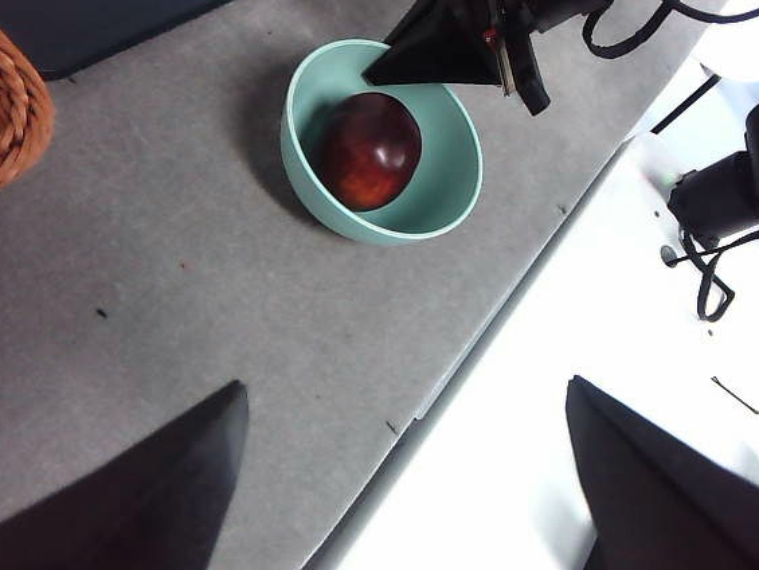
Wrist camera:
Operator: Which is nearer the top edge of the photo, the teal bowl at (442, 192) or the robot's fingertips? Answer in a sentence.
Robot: The teal bowl at (442, 192) is nearer the top of the photo than the robot's fingertips.
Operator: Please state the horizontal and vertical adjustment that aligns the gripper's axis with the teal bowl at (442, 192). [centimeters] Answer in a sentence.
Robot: Move 1.9 cm right and 2.6 cm down.
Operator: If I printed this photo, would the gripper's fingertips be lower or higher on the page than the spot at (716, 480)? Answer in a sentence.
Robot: The gripper's fingertips are higher in the photo.
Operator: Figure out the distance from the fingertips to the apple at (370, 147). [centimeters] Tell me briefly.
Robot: Estimated at 21.3 cm.
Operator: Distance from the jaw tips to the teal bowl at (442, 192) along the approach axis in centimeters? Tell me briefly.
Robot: Close to 24.8 cm.
